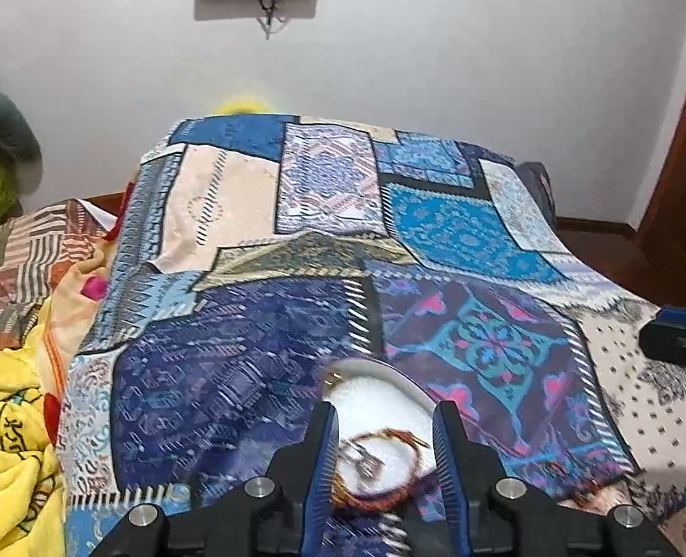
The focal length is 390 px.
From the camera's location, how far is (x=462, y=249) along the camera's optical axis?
573 millimetres

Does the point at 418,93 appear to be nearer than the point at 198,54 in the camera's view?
No

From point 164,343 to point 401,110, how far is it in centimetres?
136.2

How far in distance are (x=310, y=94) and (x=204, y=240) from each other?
1.01m

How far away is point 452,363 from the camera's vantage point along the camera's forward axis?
0.28 metres

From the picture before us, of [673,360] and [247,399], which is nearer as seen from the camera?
[673,360]

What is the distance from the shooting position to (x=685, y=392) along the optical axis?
0.25m

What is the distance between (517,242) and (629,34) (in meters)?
1.59

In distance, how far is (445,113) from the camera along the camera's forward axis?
1.42m

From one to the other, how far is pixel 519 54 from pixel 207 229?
1.43 meters

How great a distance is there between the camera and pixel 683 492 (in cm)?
18.0

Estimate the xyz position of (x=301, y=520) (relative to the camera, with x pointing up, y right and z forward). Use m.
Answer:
(-0.049, -0.010, 0.069)

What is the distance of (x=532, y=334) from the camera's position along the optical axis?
1.042 ft

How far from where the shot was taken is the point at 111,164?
1.30 m

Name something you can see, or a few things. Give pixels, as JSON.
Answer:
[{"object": "reddish cord bracelet", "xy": [386, 466]}]

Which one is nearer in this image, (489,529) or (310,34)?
(489,529)

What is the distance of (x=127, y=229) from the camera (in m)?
0.49

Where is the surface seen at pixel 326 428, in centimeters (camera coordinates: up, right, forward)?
(-4.1, -0.5, 10.3)
